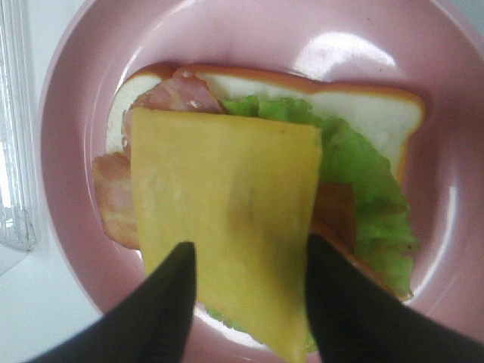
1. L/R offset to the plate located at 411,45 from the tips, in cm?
6.0 to the right
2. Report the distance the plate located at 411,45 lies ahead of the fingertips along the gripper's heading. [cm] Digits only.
3.8
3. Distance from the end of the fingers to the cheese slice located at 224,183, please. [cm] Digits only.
3.1
